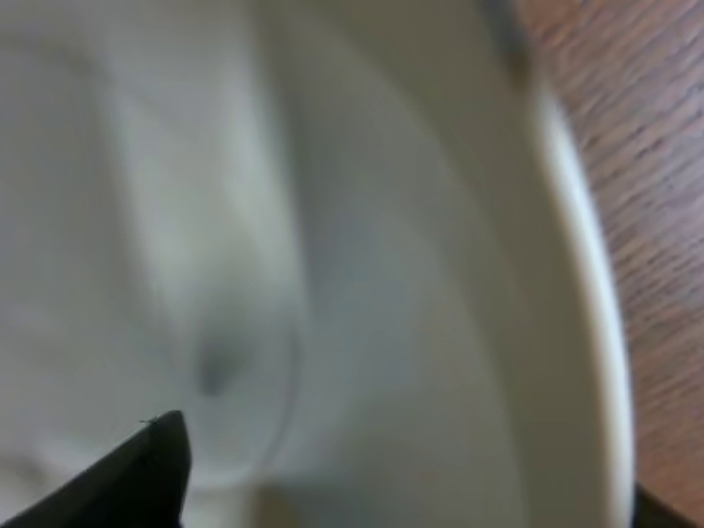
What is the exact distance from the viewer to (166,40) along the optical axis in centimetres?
7.8

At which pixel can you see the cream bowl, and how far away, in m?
[387,220], 0.086 m

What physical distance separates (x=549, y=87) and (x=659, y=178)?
0.024m

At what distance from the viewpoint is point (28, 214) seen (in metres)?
0.094

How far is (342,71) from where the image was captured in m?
0.077

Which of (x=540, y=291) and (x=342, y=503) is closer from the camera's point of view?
(x=540, y=291)

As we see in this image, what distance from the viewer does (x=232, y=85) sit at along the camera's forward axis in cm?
8.0

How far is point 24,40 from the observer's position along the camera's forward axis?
8.1 cm

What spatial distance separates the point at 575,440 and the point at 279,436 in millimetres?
63

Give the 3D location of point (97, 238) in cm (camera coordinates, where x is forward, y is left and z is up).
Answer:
(9.4, 5.1, 0.5)

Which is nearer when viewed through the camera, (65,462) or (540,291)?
(540,291)

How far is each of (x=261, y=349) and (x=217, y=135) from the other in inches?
1.73

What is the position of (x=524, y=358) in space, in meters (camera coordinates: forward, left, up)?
(0.092, -0.033, -0.018)

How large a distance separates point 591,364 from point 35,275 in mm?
115

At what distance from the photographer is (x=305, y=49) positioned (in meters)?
0.076

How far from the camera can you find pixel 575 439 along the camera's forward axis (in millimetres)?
98

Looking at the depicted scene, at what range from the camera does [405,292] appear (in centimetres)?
9.0

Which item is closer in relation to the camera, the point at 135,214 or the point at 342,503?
the point at 135,214
